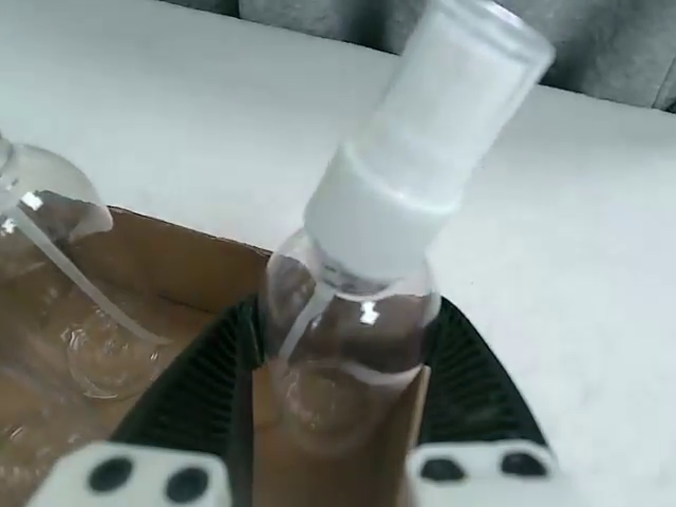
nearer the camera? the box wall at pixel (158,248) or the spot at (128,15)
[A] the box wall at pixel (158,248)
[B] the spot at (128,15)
[A]
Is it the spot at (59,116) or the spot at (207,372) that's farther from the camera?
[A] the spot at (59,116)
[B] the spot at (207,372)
[A]
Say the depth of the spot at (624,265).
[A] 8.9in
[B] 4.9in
[A]
